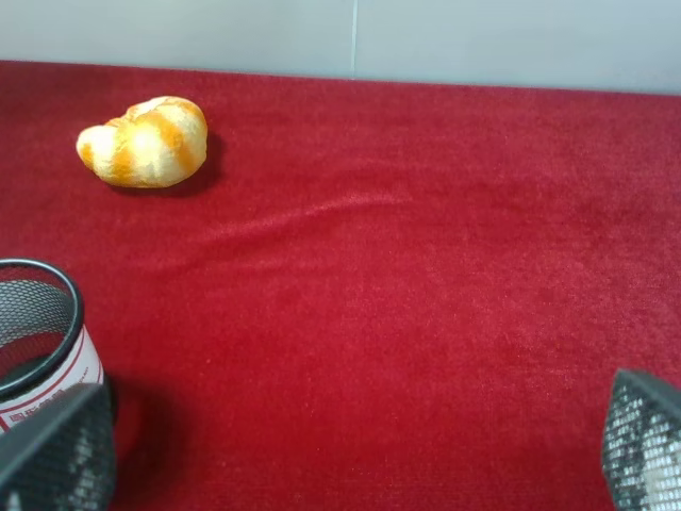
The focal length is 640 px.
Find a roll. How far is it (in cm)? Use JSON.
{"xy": [146, 142], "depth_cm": 52.3}
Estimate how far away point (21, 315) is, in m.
0.375
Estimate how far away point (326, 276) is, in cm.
48.8
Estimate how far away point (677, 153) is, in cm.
58.3
